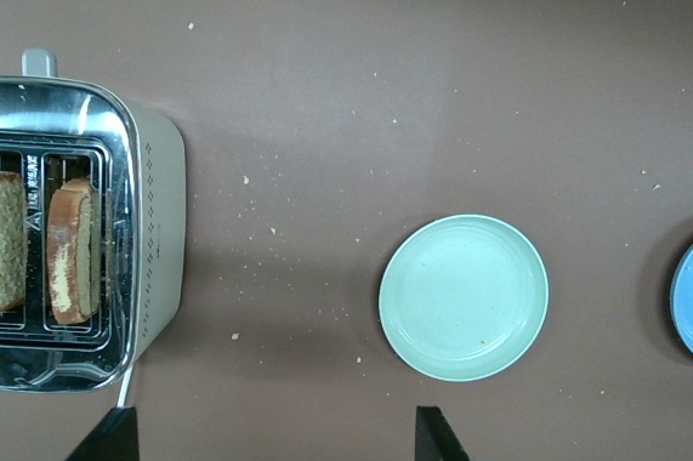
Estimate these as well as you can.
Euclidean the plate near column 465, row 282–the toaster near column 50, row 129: 45 cm
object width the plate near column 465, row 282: 20 cm
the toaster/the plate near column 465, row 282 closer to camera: the toaster
